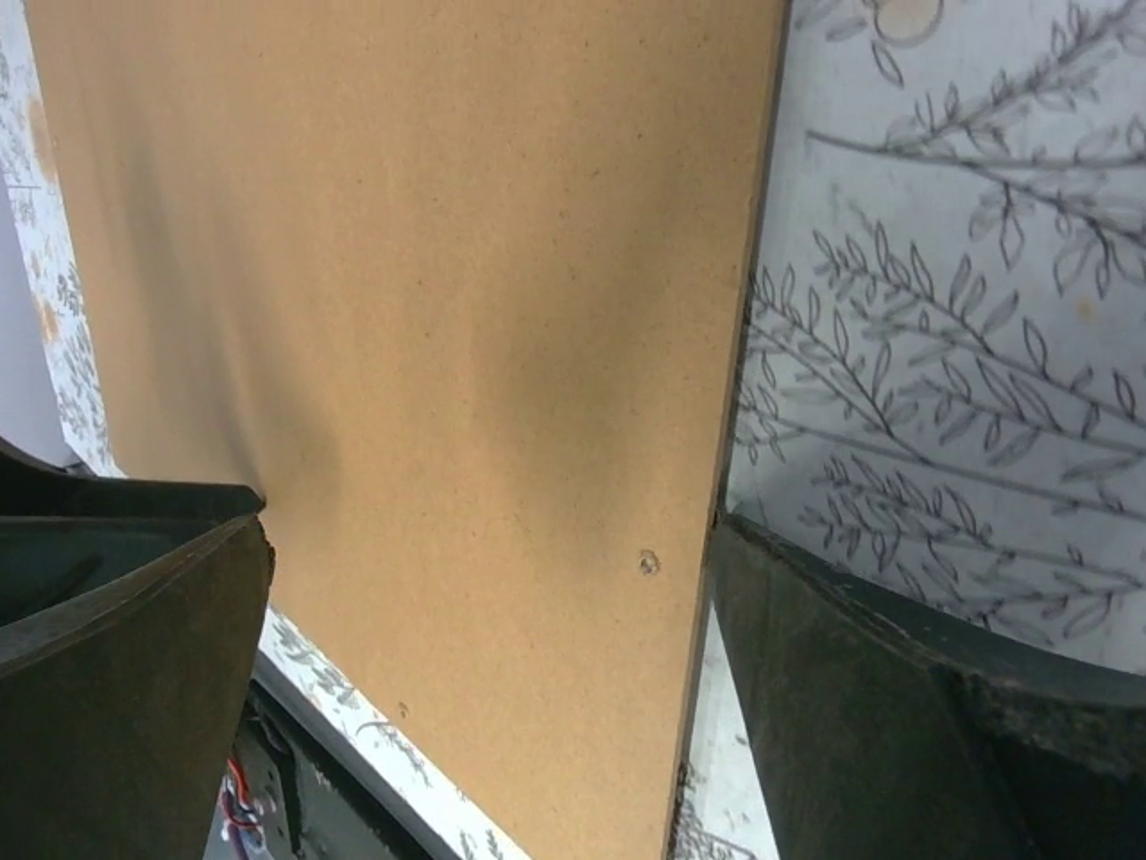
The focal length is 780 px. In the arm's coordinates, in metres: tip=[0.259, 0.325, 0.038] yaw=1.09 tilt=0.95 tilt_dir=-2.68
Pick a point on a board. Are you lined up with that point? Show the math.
Board: pixel (409, 196)
Spot straight below the gripper: (605, 483)
Gap right in the picture ≈ -0.069 m
Gap up in the picture ≈ 0.058 m
Picture right, in the arm's axes = (cos(yaw), sin(yaw)) = (cos(1.09), sin(1.09)) = (0.462, 0.887)
Picture up, in the arm's axes = (-sin(yaw), cos(yaw)) = (-0.887, 0.462)
Move = gap right · picture right + gap up · picture up = -0.069 · (0.462, 0.887) + 0.058 · (-0.887, 0.462) = (-0.083, -0.034) m
New position = tip + move = (0.259, 0.325) + (-0.083, -0.034) = (0.176, 0.291) m
Length of the move = √((-0.083)² + (-0.034)²) = 0.090 m
Lined up (within 0.02 m)? 0.090 ≥ 0.02, so no
